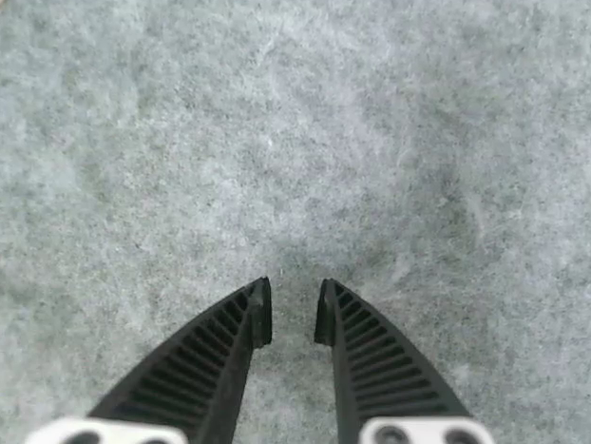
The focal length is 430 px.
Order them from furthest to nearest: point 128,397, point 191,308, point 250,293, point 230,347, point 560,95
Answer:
1. point 560,95
2. point 191,308
3. point 250,293
4. point 230,347
5. point 128,397

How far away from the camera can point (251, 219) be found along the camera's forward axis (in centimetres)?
15.0

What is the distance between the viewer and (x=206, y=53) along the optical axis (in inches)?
6.03

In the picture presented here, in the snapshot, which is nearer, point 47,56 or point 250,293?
point 250,293

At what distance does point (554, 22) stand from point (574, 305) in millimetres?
112

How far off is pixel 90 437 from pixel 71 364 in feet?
0.26

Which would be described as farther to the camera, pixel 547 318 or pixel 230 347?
pixel 547 318

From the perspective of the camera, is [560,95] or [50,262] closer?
[50,262]

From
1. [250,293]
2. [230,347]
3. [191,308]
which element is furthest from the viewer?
[191,308]

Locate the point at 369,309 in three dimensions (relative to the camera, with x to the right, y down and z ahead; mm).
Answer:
(21, 25, 121)

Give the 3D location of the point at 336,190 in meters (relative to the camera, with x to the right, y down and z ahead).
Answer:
(0.015, -0.011, 0.154)

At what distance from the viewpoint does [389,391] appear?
9.2 centimetres

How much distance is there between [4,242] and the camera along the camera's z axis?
0.14m

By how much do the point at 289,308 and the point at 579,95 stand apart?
0.463 ft

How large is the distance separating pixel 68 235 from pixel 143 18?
3.10 inches

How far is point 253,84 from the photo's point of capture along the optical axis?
154 mm

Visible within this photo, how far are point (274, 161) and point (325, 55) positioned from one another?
0.144 ft

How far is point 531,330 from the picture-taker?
0.513ft

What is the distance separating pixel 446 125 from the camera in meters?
0.16

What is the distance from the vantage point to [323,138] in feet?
0.51

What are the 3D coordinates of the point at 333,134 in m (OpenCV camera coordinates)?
(0.014, -0.032, 0.156)

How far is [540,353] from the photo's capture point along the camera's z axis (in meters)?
0.16

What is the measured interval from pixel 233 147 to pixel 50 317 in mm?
80
